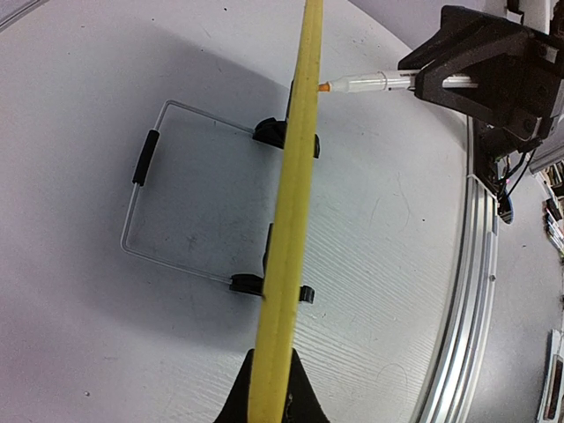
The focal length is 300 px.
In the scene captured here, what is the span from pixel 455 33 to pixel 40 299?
0.342 meters

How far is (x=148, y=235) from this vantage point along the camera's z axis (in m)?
0.237

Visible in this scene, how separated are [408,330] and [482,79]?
27.6 centimetres

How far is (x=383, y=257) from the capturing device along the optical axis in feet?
1.066

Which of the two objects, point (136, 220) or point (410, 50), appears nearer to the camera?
point (136, 220)

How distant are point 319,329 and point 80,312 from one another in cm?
21.2

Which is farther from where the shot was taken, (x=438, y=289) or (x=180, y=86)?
(x=438, y=289)

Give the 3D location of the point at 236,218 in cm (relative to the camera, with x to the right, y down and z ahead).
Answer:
(-3.5, 1.2, 27.4)

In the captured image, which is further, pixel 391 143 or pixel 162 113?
pixel 391 143

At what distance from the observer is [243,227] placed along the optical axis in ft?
0.897

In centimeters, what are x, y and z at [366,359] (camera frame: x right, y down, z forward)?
(9.5, 15.8, 27.2)

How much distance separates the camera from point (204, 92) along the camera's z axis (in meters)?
0.310

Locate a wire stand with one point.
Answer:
[146, 158]

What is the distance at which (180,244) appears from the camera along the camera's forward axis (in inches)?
9.68

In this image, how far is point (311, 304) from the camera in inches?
10.72

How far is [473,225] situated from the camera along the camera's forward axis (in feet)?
1.341

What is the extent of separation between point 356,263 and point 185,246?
0.176m

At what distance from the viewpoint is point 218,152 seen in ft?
0.955
